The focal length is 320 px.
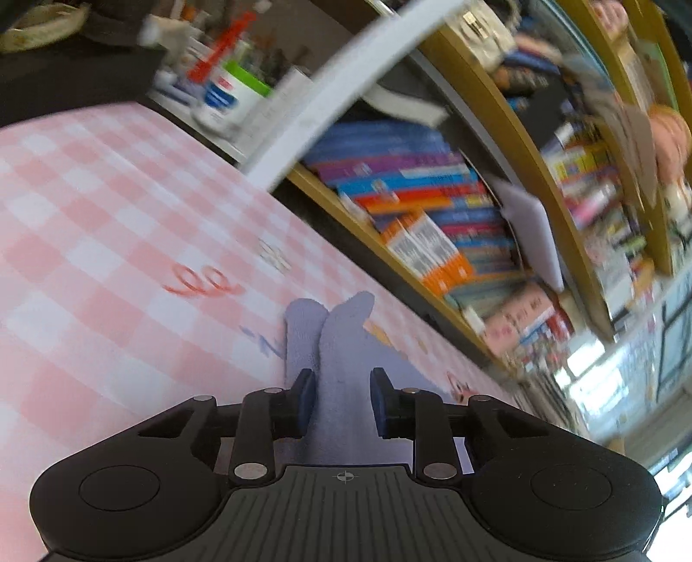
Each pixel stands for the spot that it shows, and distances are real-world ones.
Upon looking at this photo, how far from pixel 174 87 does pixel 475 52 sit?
17.10 inches

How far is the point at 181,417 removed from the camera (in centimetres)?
8.2

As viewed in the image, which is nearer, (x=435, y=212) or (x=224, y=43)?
(x=224, y=43)

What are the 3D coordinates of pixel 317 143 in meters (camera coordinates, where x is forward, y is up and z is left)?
(0.439, 0.231, 0.043)

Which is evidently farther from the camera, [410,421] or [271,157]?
[271,157]

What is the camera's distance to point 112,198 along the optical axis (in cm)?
16.2

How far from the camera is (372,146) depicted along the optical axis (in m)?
0.45

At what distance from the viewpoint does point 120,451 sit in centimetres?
5.6

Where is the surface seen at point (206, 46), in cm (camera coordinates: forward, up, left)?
(37.6, 42.2, 23.3)

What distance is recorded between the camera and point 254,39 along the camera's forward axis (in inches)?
16.03

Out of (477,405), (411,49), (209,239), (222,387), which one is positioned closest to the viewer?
(477,405)

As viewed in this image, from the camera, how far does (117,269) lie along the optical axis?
5.42 inches

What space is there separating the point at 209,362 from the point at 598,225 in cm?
79.2

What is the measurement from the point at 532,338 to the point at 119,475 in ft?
2.87

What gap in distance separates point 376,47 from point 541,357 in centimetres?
77.9

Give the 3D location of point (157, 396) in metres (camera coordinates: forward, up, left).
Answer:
(0.114, -0.040, 0.079)

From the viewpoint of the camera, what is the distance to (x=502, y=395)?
63.0cm

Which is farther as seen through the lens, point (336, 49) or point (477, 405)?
point (336, 49)

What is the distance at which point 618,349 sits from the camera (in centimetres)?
69.0

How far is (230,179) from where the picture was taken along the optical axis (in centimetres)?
32.7

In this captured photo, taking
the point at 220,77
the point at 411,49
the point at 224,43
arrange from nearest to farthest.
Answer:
the point at 224,43 < the point at 220,77 < the point at 411,49

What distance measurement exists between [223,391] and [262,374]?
0.03 m

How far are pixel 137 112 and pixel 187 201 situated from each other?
170 millimetres
